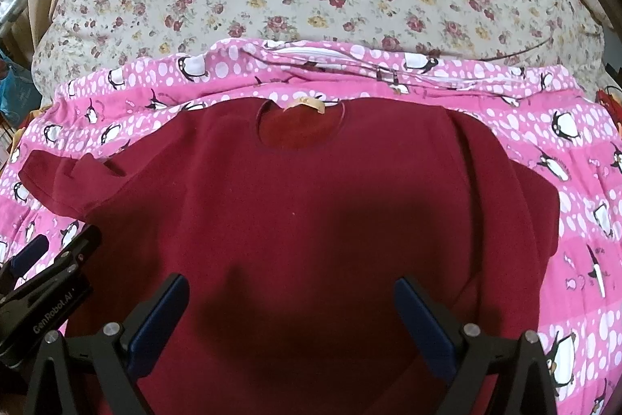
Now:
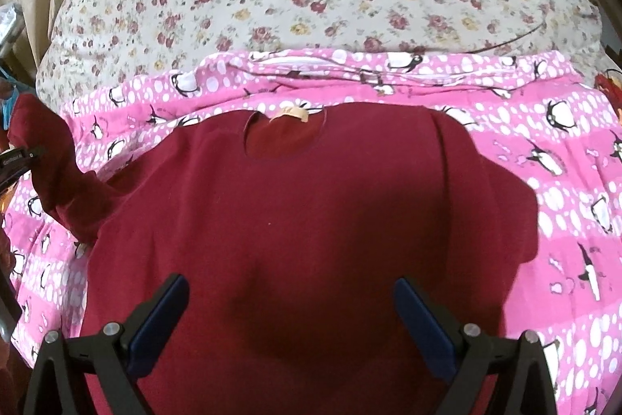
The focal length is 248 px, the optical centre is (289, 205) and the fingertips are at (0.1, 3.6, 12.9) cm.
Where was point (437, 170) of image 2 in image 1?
[458, 168]
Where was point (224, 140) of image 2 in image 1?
[235, 127]
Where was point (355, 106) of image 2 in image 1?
[373, 100]
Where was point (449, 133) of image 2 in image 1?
[471, 132]
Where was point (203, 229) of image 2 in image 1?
[215, 219]
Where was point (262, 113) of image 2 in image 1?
[275, 102]
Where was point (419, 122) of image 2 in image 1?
[439, 120]
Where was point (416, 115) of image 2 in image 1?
[435, 113]
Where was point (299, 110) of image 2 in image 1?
[315, 101]
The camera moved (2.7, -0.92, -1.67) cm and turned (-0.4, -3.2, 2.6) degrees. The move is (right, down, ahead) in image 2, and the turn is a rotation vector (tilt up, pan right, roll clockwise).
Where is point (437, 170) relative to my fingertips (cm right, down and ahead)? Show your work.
Same point in image 1: (458, 168)
Lens distortion: too large to triangulate
Depth ≈ 17.4 cm
Right of the camera ≈ 12.0 cm
Down from the camera ≈ -2.8 cm
Offset = (right, down, depth) − fingertips = (12.0, -2.8, 17.4) − (0.1, 3.6, 12.9) = (11.9, -6.4, 4.5) cm
If I closed now, would that point be between the fingertips? no
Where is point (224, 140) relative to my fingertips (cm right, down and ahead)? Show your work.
Same point in image 1: (235, 127)
Lens distortion: small
Without the rotation = (235, 127) rotated by (0.4, 3.2, -2.6) degrees = (246, 128)
Parallax in x = 246 − 224 = 22 px
Pixels from centre = 246 − 289 = -43 px
Depth = (focal length × move right − pixels from centre × move ahead) ÷ parallax = (248 × 2.7 − (-43) × (-1.67)) ÷ 22 = (669.6 − 71.81) ÷ 22 = 597.79 ÷ 22 = 27.2 cm
Right of the camera ≈ -7.5 cm
Down from the camera ≈ -7.4 cm
Offset = (right, down, depth) − fingertips = (-7.5, -7.4, 27.2) − (0.1, 3.6, 12.9) = (-7.6, -11.0, 14.3) cm
If I closed now, would that point be between the fingertips? no
